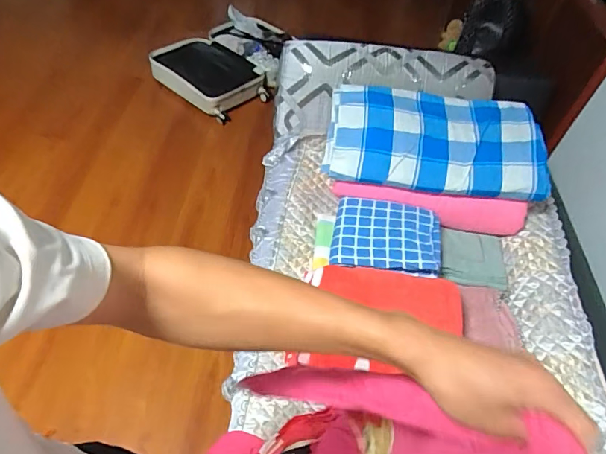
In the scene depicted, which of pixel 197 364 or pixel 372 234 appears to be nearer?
pixel 372 234

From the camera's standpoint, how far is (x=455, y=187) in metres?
1.17

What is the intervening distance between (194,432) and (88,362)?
1.237ft

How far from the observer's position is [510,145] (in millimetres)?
1211

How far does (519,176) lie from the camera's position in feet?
3.82

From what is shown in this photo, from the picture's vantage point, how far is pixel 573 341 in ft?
3.35

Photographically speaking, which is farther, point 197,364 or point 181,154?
point 181,154

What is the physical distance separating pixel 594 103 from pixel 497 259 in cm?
61.8

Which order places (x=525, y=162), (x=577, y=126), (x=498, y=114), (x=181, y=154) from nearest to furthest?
1. (x=525, y=162)
2. (x=498, y=114)
3. (x=577, y=126)
4. (x=181, y=154)

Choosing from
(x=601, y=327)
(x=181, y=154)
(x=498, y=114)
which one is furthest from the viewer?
(x=181, y=154)

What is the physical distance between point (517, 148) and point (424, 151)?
0.800 ft

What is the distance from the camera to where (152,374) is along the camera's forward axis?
4.368ft

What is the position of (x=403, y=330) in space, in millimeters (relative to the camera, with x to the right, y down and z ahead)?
(73, 75, 323)

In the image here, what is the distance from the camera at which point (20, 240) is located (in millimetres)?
239

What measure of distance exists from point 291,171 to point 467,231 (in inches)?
22.95

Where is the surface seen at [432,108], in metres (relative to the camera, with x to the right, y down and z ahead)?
(0.375, -0.345, 1.287)

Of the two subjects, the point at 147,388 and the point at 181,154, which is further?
the point at 181,154

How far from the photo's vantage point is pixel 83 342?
1.30m

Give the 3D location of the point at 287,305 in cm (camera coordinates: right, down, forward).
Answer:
(-1.2, 5.9, 32.8)

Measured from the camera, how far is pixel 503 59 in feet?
5.26

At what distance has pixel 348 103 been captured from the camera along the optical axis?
128.4 centimetres

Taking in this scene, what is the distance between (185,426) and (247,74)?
1707 mm

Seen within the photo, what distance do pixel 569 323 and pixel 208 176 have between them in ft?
4.93
